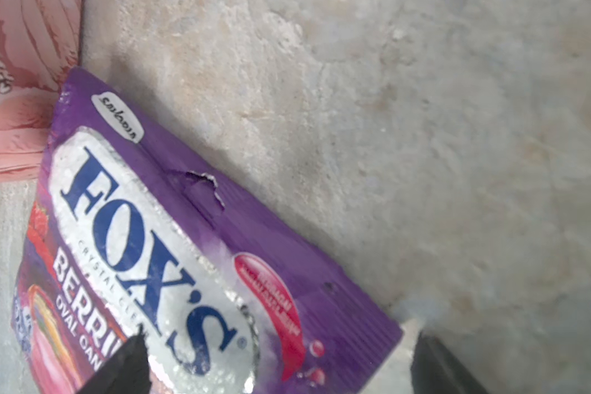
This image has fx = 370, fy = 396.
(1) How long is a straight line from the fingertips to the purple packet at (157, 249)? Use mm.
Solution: 44 millimeters
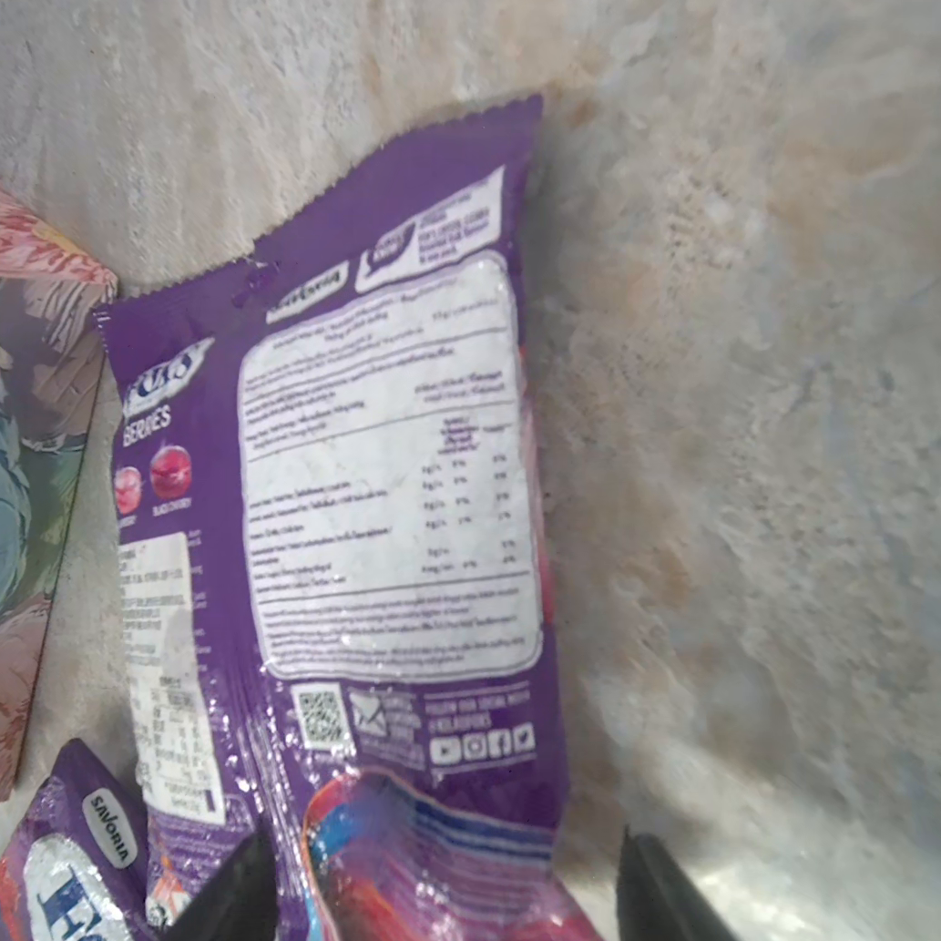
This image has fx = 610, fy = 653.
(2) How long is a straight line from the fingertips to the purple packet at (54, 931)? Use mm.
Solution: 164 millimeters
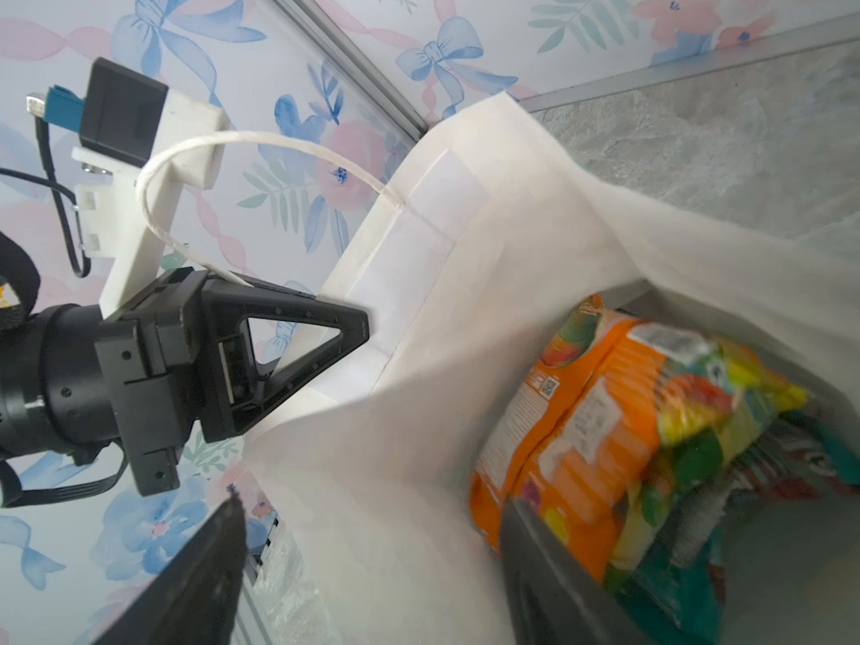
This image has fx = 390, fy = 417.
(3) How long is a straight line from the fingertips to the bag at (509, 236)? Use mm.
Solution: 158 millimeters
